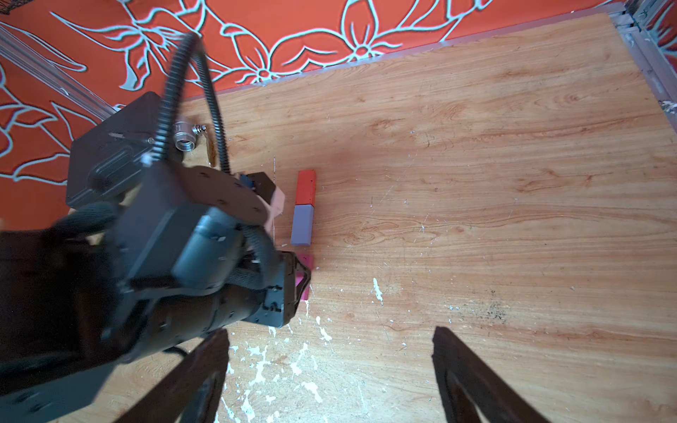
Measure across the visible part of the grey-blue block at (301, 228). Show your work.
Actual size ~ 6.1 cm
Edge pixels: (300, 245), (304, 205)
Size in the image = sqrt((304 - 300)**2 + (245 - 205)**2) = 40 px
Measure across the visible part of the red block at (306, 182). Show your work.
Actual size ~ 5.9 cm
Edge pixels: (305, 204), (307, 169)
Size in the image = sqrt((307 - 305)**2 + (204 - 169)**2) = 35 px
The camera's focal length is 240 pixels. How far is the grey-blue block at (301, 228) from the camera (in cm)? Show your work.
Distance from the camera = focal length * actual size / size in the image = 240 * 6.1 / 40 = 36.6 cm
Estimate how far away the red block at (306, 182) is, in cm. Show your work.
Distance from the camera = focal length * actual size / size in the image = 240 * 5.9 / 35 = 40.5 cm
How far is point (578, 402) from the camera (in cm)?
23.8
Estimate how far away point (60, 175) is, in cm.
59.1
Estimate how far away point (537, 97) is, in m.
0.37
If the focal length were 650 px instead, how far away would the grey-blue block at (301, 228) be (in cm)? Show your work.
Distance from the camera = focal length * actual size / size in the image = 650 * 6.1 / 40 = 99.1 cm
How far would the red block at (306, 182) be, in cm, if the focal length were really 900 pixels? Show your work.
Distance from the camera = focal length * actual size / size in the image = 900 * 5.9 / 35 = 151.7 cm
